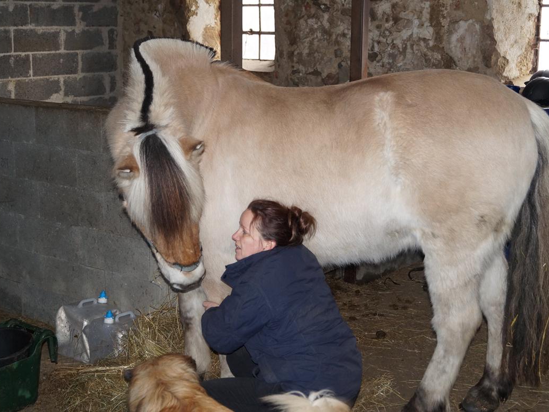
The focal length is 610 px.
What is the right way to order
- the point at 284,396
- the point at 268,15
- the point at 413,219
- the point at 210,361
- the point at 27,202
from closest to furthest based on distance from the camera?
the point at 284,396, the point at 413,219, the point at 210,361, the point at 27,202, the point at 268,15

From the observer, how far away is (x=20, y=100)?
4381 millimetres

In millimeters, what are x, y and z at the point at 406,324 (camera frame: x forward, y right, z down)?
(4310, 927, 830)

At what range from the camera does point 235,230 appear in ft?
9.34

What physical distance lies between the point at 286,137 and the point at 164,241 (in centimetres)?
81

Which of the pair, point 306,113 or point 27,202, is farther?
point 27,202

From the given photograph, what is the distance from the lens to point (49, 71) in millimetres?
6922

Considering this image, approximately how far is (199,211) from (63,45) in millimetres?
5318

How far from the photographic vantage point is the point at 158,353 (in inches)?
137

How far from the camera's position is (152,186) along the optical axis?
2341 millimetres

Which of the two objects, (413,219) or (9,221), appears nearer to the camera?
(413,219)

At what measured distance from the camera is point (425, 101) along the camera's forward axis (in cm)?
279

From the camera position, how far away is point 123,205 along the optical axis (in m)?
2.61

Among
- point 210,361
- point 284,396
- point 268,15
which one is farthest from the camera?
point 268,15

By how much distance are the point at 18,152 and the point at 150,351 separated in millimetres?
1837

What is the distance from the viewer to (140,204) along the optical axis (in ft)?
7.93

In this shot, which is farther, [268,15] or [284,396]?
[268,15]

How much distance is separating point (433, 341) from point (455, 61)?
2.86 m

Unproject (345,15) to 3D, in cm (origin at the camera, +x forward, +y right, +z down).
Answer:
(627, 72, -195)

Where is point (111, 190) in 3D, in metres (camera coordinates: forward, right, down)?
(3.85, -1.02, -0.10)

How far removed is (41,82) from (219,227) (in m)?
4.84

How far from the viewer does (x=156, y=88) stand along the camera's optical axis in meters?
2.62

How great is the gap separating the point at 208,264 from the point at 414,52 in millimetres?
3876
